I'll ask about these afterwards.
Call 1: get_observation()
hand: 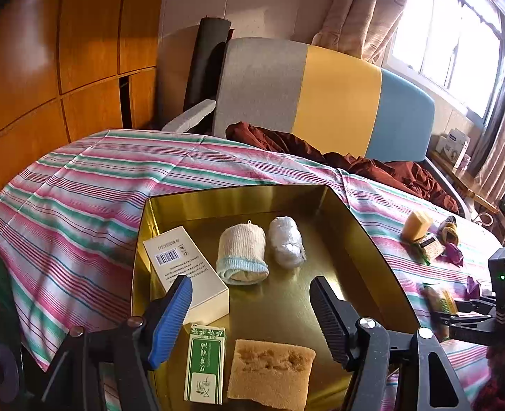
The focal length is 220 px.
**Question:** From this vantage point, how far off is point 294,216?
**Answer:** It's 13.4 in away.

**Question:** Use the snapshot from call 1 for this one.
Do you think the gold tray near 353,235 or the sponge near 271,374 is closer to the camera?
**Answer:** The closer one is the sponge.

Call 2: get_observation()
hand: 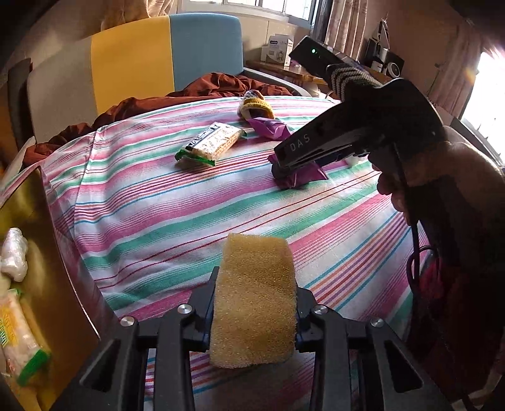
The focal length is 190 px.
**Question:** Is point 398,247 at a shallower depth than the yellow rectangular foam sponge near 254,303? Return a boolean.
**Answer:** false

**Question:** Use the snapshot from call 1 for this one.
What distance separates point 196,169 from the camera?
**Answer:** Depth: 16.6 in.

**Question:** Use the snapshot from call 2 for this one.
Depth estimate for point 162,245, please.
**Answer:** I'd say 5.9 in.

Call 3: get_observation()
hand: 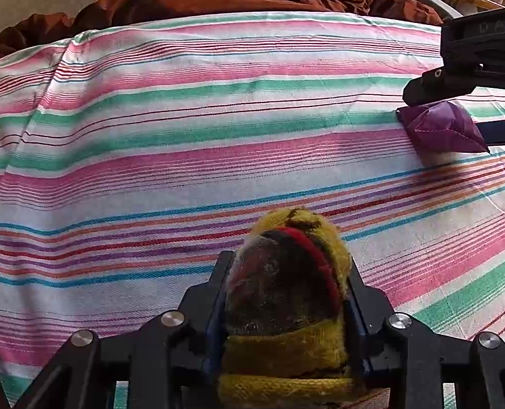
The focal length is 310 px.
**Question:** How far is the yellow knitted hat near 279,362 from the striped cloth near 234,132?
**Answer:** Looks like 5.3 in.

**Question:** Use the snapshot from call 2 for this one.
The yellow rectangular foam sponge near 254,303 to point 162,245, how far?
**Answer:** About 4.1 in, straight-line.

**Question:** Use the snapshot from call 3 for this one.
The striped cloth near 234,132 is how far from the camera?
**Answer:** The striped cloth near 234,132 sits about 7.1 in away.

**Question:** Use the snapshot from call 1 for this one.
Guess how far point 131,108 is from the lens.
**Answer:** Around 36.7 in.

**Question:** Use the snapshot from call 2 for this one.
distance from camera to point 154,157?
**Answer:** That's 9.0 in.

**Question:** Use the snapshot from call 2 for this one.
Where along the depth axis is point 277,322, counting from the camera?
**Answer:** About 3.0 in from the camera.

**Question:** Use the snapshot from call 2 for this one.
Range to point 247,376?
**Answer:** Point 247,376 sits about 3.9 in away.

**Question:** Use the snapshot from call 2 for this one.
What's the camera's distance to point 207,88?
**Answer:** Close to 18.7 in.

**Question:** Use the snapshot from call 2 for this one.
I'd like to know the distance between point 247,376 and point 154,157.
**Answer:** About 10.3 in, straight-line.

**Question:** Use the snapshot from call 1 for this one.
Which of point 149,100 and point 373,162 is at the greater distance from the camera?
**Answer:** Point 149,100, I'd say.

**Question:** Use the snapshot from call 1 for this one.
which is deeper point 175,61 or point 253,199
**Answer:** I'd go with point 175,61.

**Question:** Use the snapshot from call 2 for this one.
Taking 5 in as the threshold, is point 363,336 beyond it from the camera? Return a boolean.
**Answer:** false

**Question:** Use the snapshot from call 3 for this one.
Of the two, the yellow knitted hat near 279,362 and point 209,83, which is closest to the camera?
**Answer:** That would be the yellow knitted hat near 279,362.

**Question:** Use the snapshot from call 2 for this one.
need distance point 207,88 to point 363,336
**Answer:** The distance is about 25.0 in.

